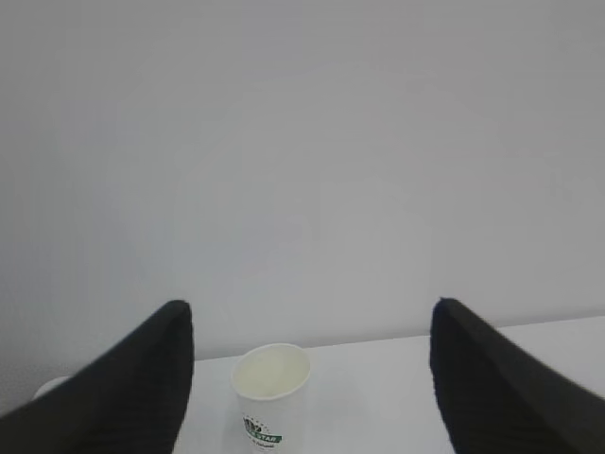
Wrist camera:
> How far does the cup at pixel (271, 402) lie from the point of view of this shot? Round it.
45 cm.
> I want to know how far the point at (544, 179) is from the camera. Round it.
65 cm.
> Depth estimate for the point at (138, 78), please. Round it.
54 cm.
> Depth to the point at (290, 304), please. Round it.
70 cm.
